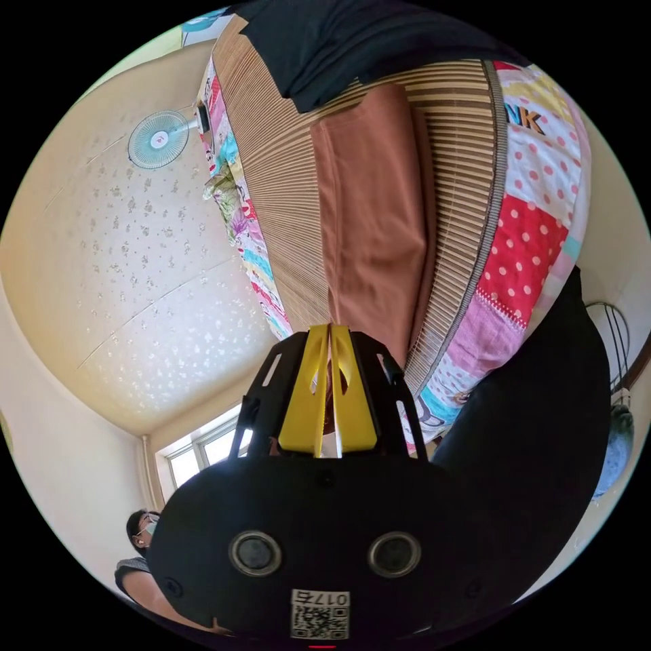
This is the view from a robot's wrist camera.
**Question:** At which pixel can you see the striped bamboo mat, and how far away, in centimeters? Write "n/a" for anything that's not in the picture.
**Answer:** (285, 203), 38.3 cm

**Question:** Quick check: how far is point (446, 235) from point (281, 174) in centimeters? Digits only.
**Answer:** 37.7

